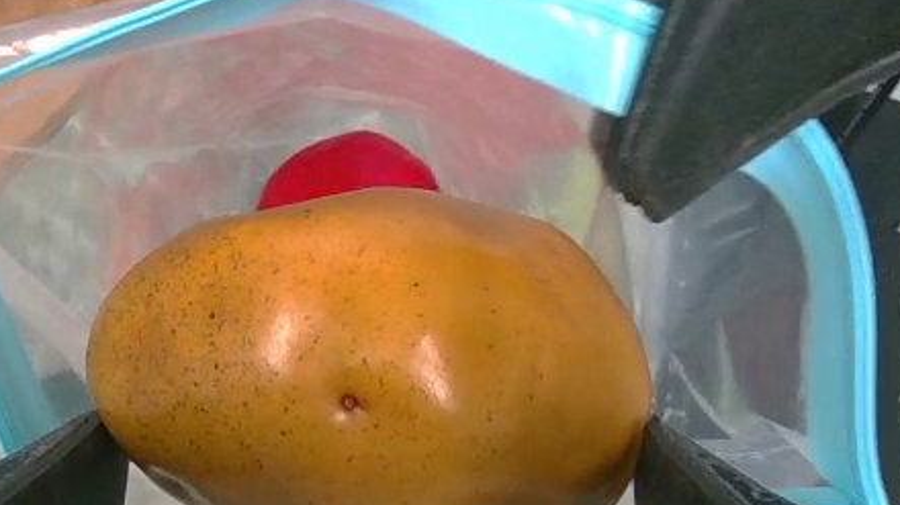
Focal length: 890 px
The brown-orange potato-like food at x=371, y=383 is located 3 centimeters from the end effector's fingertips.
